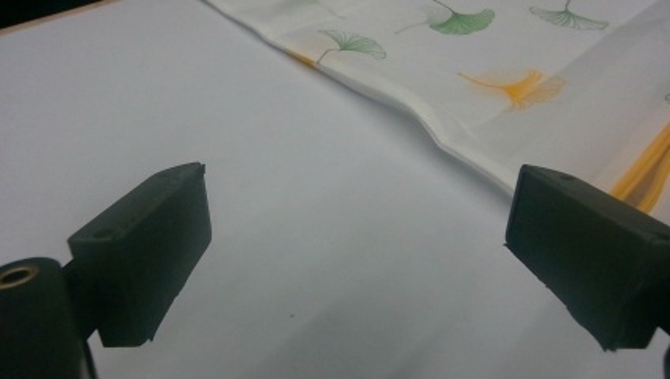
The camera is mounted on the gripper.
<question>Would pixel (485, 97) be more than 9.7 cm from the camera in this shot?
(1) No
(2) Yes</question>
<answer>2</answer>
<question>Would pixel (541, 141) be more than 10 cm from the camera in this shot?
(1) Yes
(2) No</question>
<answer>1</answer>
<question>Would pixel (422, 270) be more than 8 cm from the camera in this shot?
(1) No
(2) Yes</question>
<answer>2</answer>
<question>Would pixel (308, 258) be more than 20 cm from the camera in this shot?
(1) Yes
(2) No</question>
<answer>2</answer>
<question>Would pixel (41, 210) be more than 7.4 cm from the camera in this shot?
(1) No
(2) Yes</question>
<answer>2</answer>
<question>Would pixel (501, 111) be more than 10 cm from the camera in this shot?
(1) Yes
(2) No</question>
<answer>1</answer>
